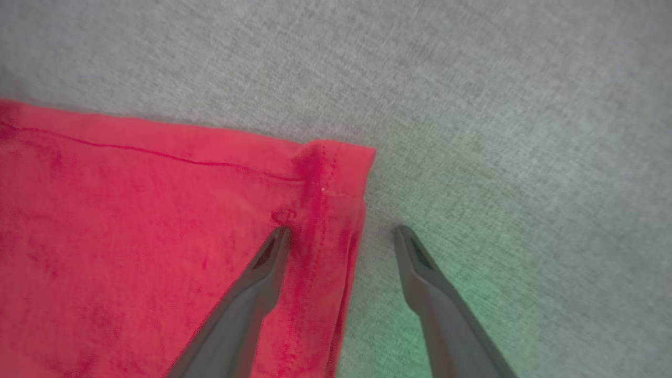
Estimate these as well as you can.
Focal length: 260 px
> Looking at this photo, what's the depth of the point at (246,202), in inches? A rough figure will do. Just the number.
4
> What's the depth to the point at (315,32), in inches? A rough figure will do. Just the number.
4
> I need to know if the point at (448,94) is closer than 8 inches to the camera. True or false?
True.
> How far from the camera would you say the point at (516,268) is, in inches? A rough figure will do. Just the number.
4
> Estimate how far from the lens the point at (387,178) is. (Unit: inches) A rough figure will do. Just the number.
4
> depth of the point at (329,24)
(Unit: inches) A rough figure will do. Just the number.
4
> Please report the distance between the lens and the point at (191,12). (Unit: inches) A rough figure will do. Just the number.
4
